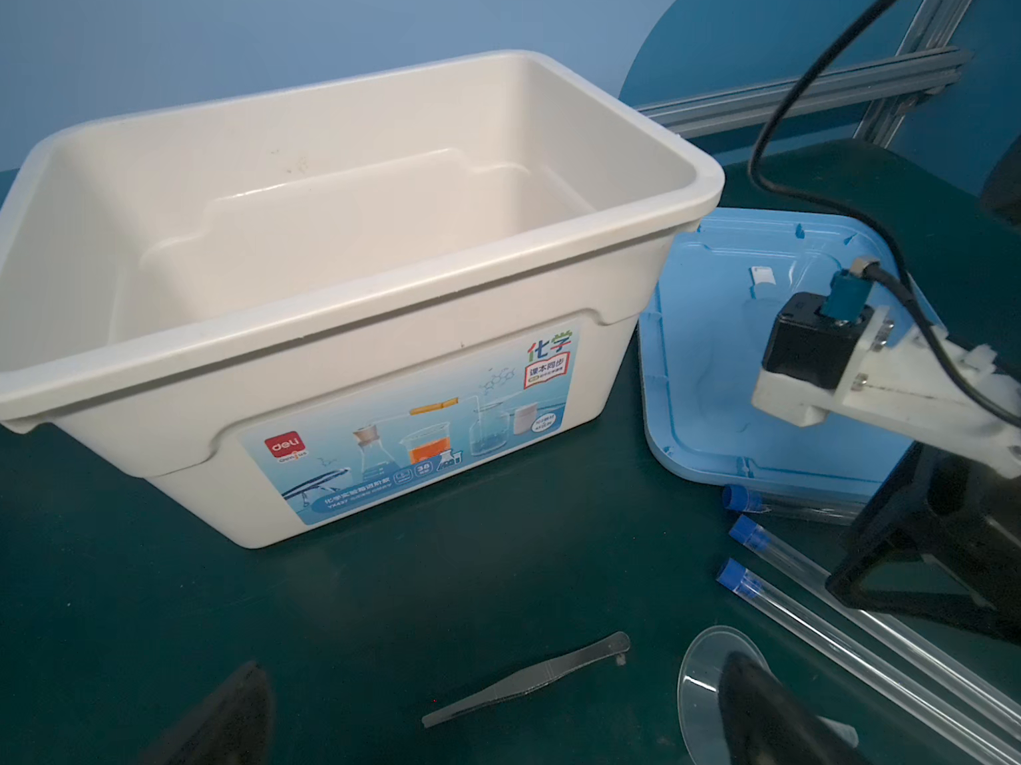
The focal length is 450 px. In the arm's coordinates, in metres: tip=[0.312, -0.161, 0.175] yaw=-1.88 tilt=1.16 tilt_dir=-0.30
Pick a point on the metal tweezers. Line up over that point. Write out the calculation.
Metal tweezers: pixel (526, 680)
Spot straight below the gripper: (492, 764)
Offset right in the image ~ 0.018 m
Offset up in the image ~ 0.034 m
Image right, in the arm's axes = (cos(yaw), sin(yaw)) = (cos(-1.88), sin(-1.88)) = (-0.304, -0.953)
Image up, in the arm's axes = (-sin(yaw), cos(yaw)) = (0.953, -0.304)
Move = offset right * image right + offset up * image up = 0.018 * (-0.304, -0.953) + 0.034 * (0.953, -0.304) = (0.027, -0.027) m
Goal = tip + move = (0.312, -0.161) + (0.027, -0.027) = (0.339, -0.188) m
Length of the move = sqrt(0.027**2 + (-0.027)**2) = 0.038 m
Lined up already (within 0.02 m)? 0.038 >= 0.02, so no
